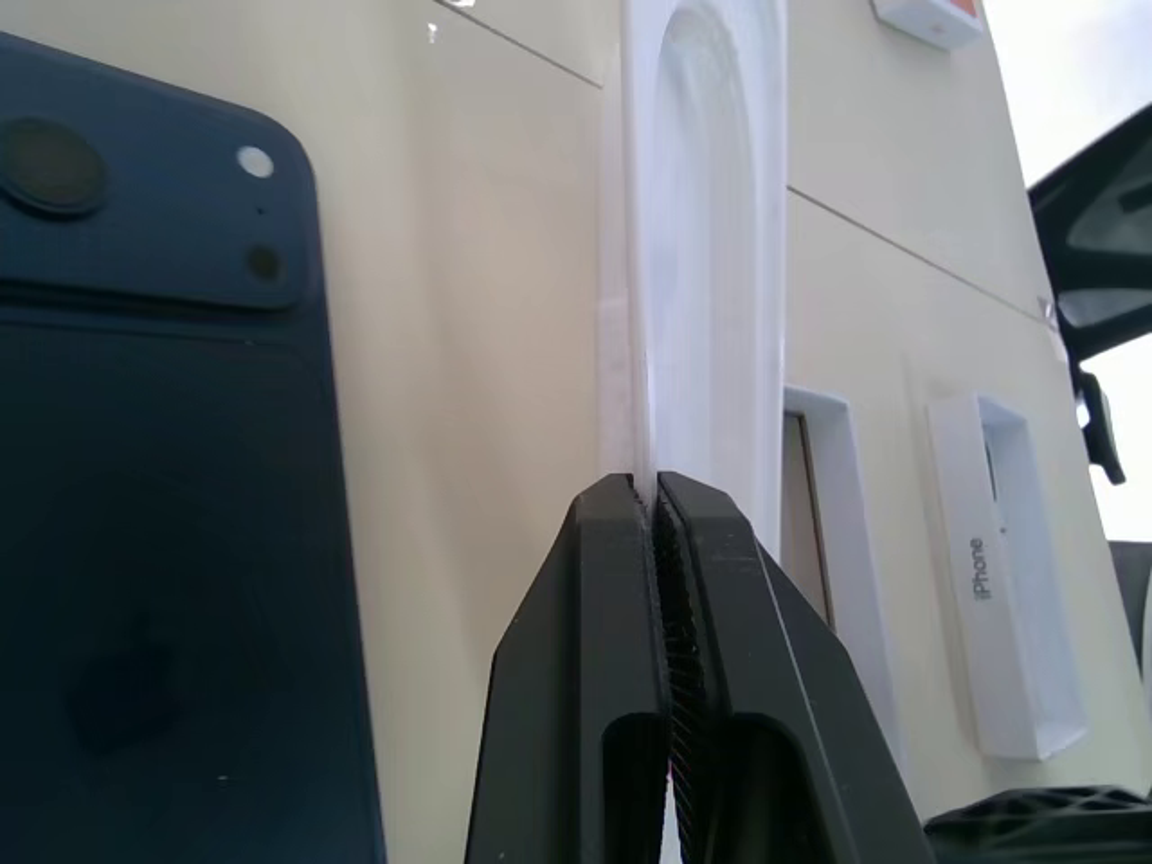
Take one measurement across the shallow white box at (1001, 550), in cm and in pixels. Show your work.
Actual span ≈ 17.3 cm
Edge pixels: (975, 395), (1037, 758)
Span in pixels = √((1037 - 975)² + (758 - 395)²) = 368 px
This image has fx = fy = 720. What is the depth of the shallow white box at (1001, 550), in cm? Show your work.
Distance = focal length · actual span / span in pixels = 720 · 17.3 / 368 = 33.8 cm
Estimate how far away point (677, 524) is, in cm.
7.9
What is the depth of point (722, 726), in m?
0.058
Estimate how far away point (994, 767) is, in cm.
34.8
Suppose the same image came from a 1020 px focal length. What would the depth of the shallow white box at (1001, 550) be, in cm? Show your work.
Distance = focal length · actual span / span in pixels = 1020 · 17.3 / 368 = 48.0 cm
